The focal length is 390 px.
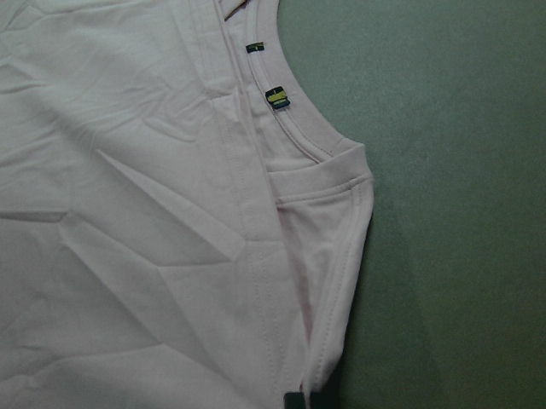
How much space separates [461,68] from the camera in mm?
235

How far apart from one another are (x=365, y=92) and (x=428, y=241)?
10.0 centimetres

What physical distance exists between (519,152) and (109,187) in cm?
23.7

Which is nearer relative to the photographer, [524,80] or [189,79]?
[524,80]

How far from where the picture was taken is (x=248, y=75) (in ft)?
0.871

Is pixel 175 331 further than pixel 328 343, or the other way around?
pixel 175 331

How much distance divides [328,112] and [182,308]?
0.464 ft

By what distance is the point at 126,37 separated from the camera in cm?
30.6

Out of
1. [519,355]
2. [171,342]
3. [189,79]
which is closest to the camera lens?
[519,355]

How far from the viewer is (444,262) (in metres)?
0.191

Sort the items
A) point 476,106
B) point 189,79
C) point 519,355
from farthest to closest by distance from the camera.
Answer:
point 189,79, point 476,106, point 519,355

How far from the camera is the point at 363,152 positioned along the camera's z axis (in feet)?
0.722

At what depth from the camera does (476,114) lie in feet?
0.725

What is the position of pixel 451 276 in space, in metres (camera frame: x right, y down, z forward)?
(0.084, 0.035, 0.188)

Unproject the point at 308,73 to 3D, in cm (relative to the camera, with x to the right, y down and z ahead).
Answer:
(2.2, -8.4, 25.6)

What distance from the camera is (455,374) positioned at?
17.0cm

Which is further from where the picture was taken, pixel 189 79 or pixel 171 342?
pixel 189 79

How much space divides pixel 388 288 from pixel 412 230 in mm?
33

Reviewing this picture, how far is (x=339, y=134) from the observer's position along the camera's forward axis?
0.757 feet

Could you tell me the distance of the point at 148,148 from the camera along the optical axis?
25.5cm

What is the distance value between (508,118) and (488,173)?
0.122 ft

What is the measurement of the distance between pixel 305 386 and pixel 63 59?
29.9 centimetres

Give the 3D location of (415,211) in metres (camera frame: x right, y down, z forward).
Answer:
(0.073, 0.004, 0.204)
